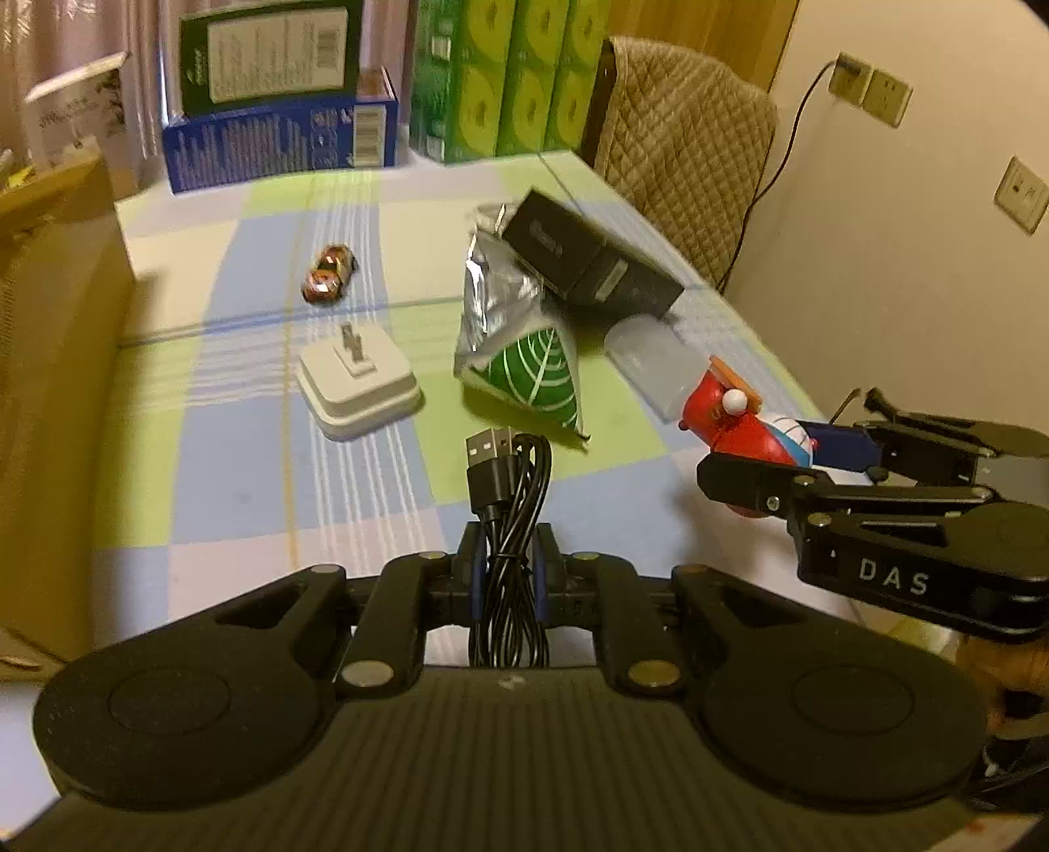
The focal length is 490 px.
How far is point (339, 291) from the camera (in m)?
0.35
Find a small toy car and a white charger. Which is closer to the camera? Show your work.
Small toy car: at (326, 282), depth ≈ 33.6 cm
White charger: at (358, 383), depth ≈ 26.1 cm
Comparison: 26.1 < 33.6
Closer: white charger
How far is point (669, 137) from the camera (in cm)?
71.1
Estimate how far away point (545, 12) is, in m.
0.45
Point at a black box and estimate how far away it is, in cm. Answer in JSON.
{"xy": [584, 264], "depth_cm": 28.5}
